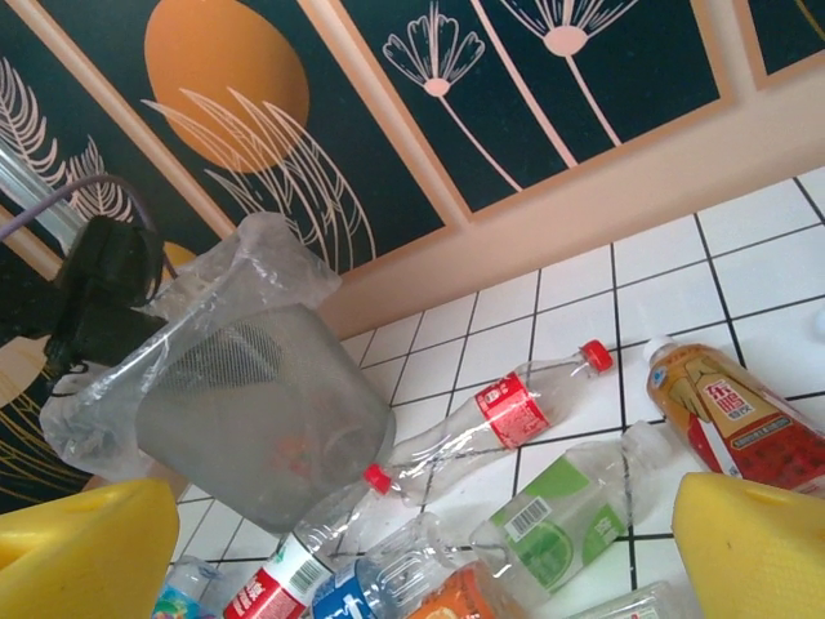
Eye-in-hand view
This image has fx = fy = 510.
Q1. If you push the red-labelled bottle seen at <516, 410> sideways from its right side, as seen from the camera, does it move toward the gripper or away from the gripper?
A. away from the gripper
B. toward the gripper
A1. B

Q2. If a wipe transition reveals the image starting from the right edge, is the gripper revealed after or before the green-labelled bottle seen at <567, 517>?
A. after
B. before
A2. A

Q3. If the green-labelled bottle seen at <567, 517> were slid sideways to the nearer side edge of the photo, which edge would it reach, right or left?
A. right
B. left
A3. A

